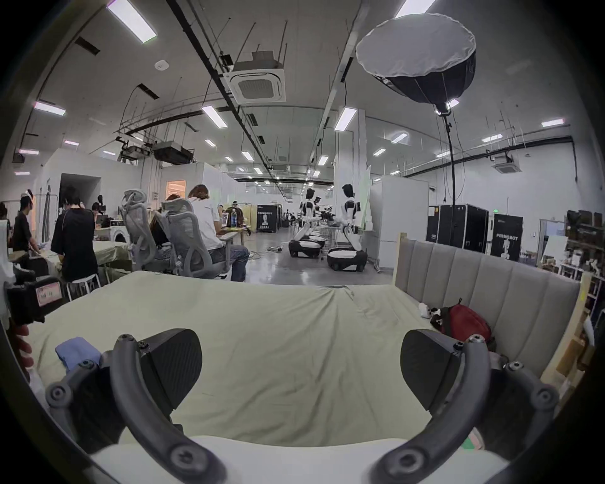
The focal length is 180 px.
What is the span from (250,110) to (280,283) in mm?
6242

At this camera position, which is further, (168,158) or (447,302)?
(168,158)

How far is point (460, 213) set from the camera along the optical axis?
9.327 feet

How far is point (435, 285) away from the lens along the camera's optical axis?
736 mm

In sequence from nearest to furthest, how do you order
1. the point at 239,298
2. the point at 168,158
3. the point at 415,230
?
1. the point at 239,298
2. the point at 415,230
3. the point at 168,158

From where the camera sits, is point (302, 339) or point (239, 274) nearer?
point (302, 339)

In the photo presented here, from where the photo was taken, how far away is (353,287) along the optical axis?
1120 millimetres

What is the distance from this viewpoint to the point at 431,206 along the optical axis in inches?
153.20

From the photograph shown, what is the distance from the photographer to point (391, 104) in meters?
4.215

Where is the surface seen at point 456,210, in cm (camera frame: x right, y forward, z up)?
(337.7, 294.7, 70.8)

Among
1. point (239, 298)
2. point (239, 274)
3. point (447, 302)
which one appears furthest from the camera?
point (239, 274)

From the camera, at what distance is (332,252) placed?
10.290ft

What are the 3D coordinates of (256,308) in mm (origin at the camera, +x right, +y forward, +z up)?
(-219, 804, -314)

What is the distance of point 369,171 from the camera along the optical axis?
3.436 m

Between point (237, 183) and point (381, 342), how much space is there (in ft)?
27.123

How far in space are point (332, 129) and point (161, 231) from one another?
6614 mm

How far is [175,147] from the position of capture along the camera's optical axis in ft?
15.288

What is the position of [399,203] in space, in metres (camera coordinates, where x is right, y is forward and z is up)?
(1.743, 2.873, 0.692)

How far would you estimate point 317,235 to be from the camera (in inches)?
175.84

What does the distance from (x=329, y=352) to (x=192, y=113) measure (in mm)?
5588

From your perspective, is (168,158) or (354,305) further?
(168,158)

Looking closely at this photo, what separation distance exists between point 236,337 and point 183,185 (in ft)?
23.917

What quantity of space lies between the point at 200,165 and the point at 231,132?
5.734ft
